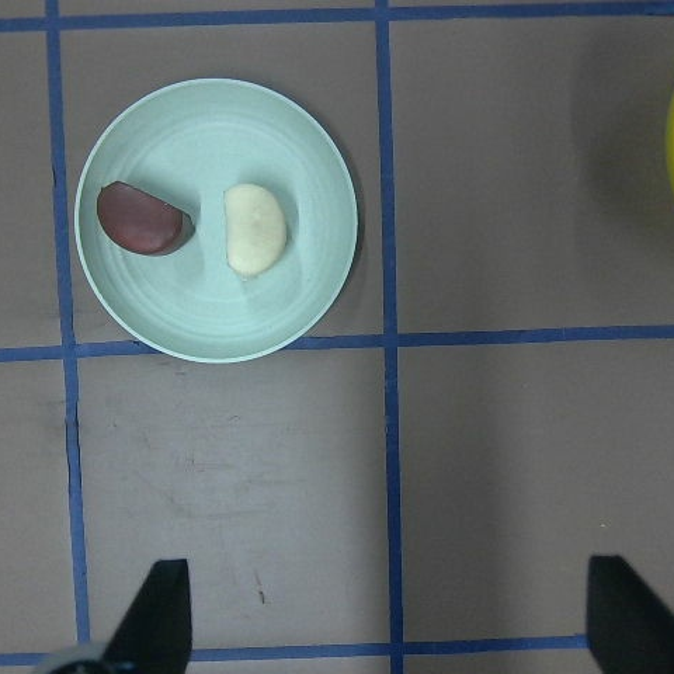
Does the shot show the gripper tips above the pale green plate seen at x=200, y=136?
No.
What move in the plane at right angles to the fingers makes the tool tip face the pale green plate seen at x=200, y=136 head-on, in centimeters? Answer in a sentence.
To line the gripper up with the pale green plate seen at x=200, y=136, it should move 11.3 centimetres to the left and 16.9 centimetres up.
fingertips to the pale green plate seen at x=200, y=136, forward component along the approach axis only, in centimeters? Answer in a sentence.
The fingertips would come level with the pale green plate seen at x=200, y=136 after a forward move of 33.6 centimetres.
